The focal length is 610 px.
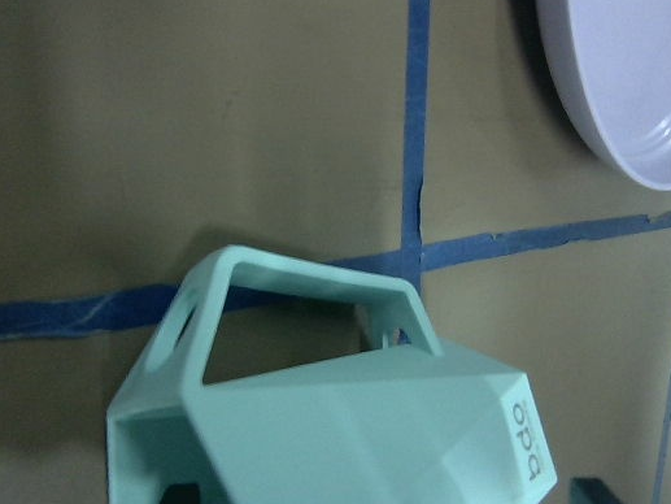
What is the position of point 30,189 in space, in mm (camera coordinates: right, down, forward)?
(-72, -15, 144)

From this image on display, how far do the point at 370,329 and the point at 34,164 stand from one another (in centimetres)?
11.7

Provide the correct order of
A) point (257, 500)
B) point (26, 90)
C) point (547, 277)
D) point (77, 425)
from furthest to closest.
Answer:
point (547, 277), point (77, 425), point (26, 90), point (257, 500)

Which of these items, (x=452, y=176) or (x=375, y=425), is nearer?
(x=375, y=425)

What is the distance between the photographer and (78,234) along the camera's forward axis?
15.2cm

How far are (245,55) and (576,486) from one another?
13.7cm

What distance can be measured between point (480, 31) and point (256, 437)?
0.551 ft

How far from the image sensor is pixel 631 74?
0.913 ft

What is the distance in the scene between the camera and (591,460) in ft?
1.124

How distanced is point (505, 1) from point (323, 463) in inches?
7.09

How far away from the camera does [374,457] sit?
0.456ft

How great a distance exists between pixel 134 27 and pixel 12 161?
44 mm

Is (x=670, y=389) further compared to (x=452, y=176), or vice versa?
(x=670, y=389)

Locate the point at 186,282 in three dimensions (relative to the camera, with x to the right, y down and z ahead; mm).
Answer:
(-41, 8, 166)

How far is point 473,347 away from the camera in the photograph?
10.10 inches

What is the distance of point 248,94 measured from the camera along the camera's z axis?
173 mm

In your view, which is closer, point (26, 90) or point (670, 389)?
point (26, 90)

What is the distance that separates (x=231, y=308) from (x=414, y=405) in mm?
62

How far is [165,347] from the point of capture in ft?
0.524

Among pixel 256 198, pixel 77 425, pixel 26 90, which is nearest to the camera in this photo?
pixel 26 90

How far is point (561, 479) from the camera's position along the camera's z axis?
32.4 centimetres

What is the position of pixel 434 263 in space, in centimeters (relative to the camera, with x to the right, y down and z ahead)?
(3.8, 0.4, 23.2)

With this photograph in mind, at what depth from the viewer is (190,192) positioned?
16.8 centimetres
